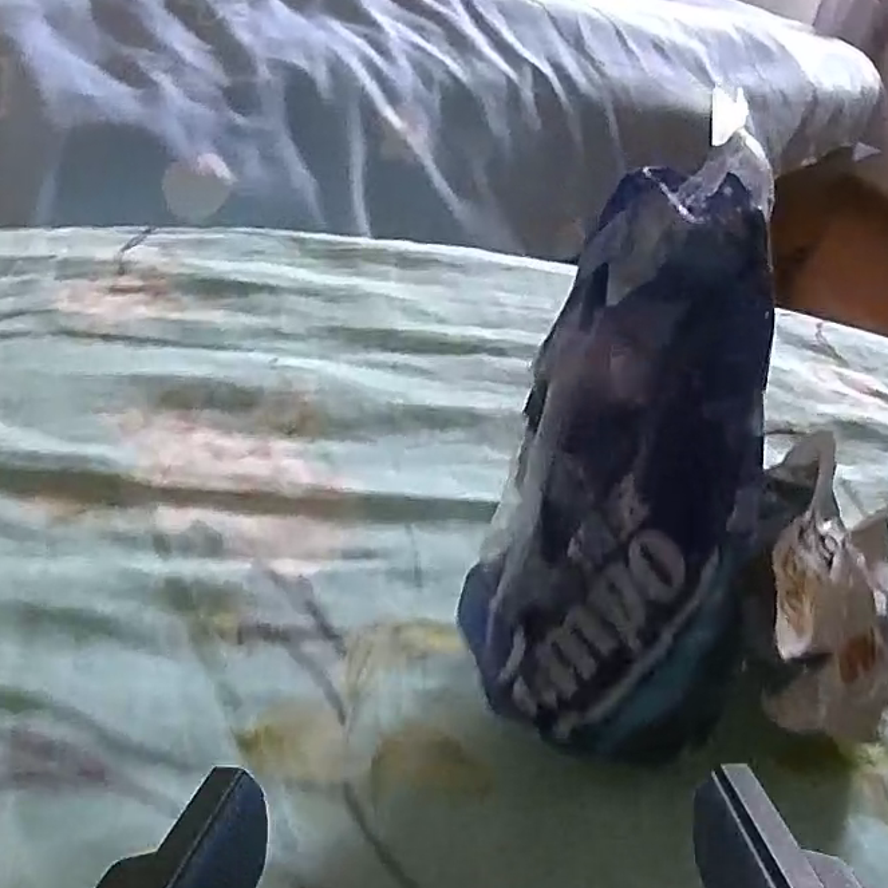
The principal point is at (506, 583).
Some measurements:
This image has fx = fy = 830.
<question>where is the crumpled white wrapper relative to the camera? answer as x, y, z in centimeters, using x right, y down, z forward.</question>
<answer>(6.8, 0.8, 14.6)</answer>
